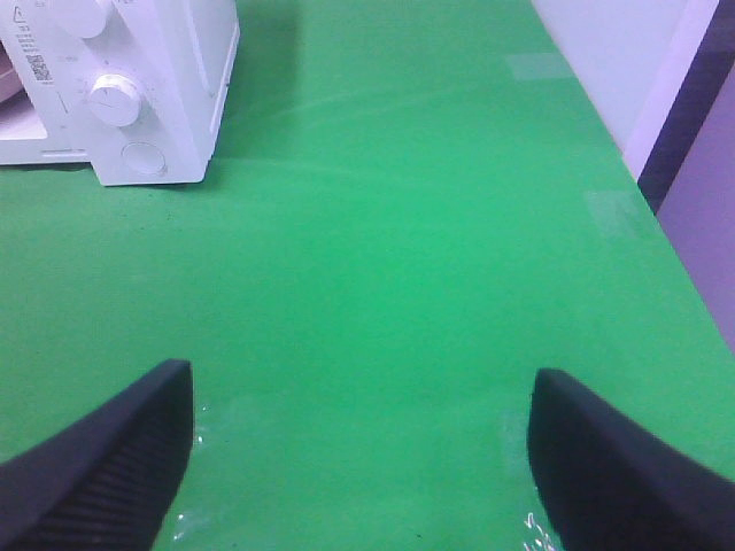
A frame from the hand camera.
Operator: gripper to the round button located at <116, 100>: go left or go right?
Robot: left
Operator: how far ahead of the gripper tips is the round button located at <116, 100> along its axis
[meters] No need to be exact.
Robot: about 0.35 m
